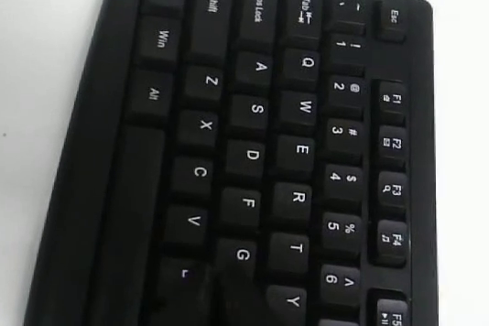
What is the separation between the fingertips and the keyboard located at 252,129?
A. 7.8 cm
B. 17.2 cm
A. 7.8 cm
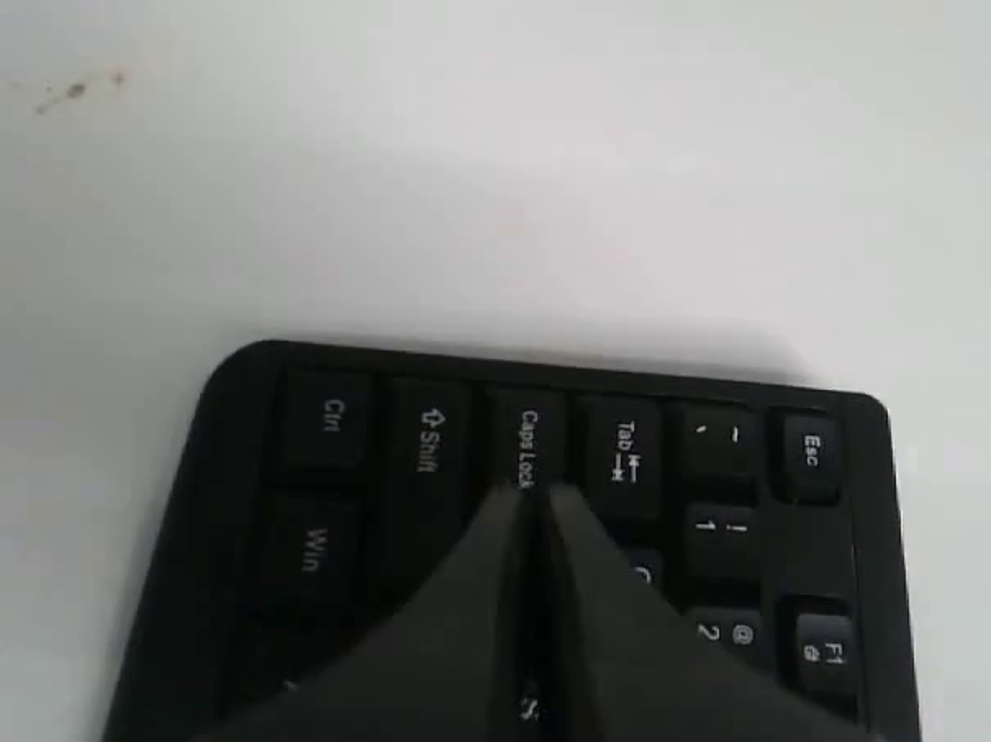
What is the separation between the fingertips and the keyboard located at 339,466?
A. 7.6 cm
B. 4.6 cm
B. 4.6 cm
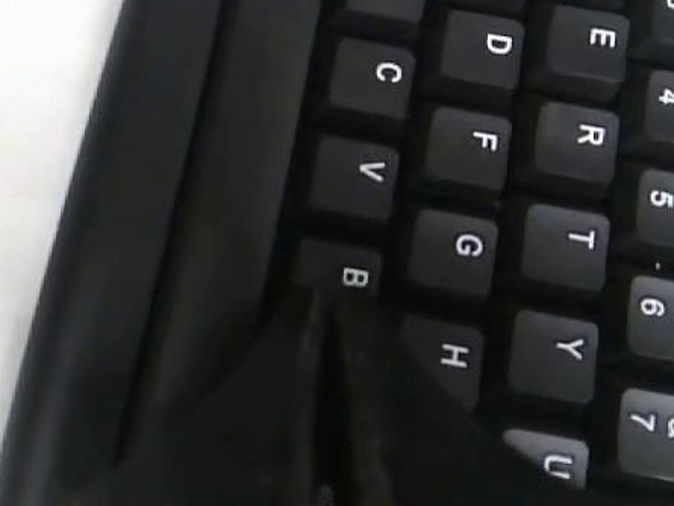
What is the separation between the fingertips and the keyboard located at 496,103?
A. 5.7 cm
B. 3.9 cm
A. 5.7 cm
